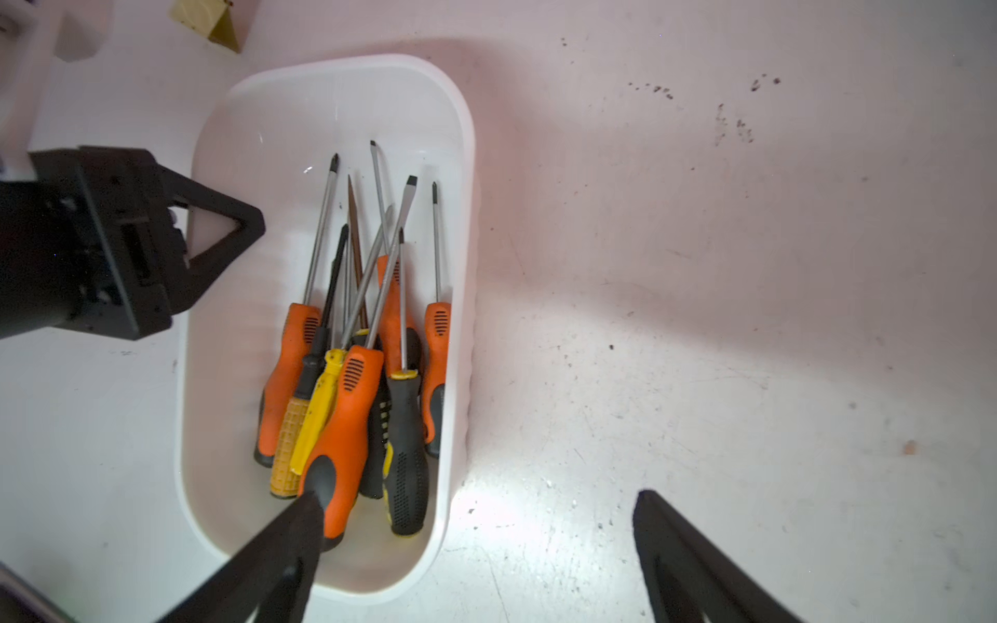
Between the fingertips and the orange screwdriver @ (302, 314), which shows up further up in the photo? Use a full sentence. In the photo, the orange screwdriver @ (302, 314) appears further up.
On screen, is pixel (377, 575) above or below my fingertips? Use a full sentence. In the picture, pixel (377, 575) is below the fingertips.
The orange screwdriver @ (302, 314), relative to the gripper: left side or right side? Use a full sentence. Relative to the end effector, the orange screwdriver @ (302, 314) falls on the left.
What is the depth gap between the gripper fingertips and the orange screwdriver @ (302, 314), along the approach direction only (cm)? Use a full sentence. Ignoring sideways offset, the orange screwdriver @ (302, 314) is ahead of the fingertips along the approach axis by 14.2 centimeters.
